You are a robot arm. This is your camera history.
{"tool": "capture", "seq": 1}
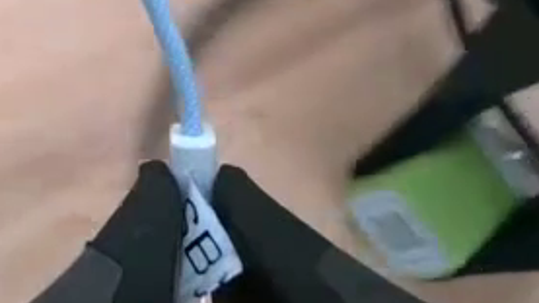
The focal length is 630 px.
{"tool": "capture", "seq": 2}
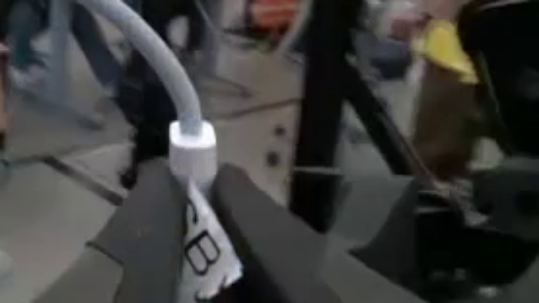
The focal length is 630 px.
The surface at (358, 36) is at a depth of 60.8cm.
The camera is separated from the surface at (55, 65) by 333.9cm.
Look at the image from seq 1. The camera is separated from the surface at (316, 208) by 22.0cm.
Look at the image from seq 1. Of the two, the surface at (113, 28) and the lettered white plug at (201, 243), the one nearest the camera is the lettered white plug at (201, 243).
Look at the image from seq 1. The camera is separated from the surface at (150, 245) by 7.4cm.
